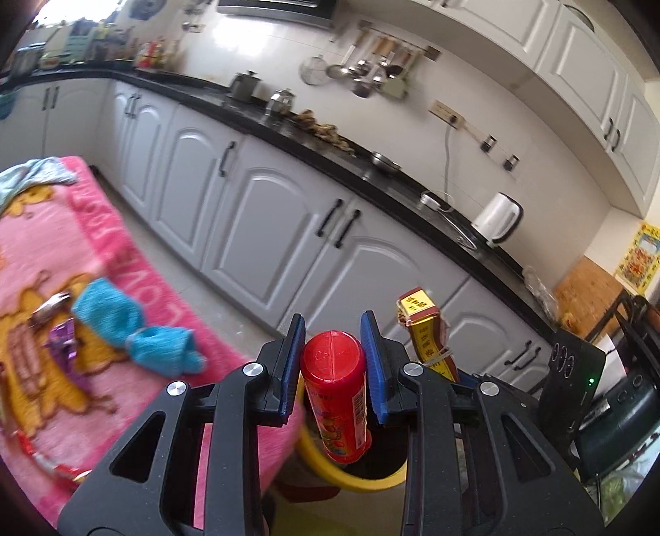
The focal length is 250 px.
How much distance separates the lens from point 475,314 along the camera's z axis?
0.663 m

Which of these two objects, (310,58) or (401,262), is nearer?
(401,262)

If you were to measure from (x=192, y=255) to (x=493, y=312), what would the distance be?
1.120m

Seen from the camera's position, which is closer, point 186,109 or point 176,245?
point 186,109

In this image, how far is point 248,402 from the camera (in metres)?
0.064

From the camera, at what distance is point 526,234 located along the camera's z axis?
3.244ft

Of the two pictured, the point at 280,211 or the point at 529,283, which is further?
the point at 529,283

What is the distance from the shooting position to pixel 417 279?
686 mm

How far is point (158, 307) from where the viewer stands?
10.63 inches

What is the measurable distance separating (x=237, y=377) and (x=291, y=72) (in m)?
1.429

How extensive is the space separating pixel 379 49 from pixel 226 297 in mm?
1348

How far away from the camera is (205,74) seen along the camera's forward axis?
3.811ft

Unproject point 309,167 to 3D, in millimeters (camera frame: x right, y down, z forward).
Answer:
(-56, -261, 664)

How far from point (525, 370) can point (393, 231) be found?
73.6 centimetres

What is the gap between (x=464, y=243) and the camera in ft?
2.184

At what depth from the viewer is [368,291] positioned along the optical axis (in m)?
0.748

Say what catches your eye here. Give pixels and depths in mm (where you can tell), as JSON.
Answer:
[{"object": "red canister", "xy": [336, 396], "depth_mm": 89}, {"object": "tied snack packet", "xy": [425, 334], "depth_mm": 175}, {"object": "pink blanket", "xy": [136, 264], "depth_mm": 294}, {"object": "yellow-rimmed bin", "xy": [363, 480]}, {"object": "purple wrapper", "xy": [62, 338]}]

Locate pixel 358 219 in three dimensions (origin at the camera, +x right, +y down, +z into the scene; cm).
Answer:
(7.7, -11.7, 67.8)
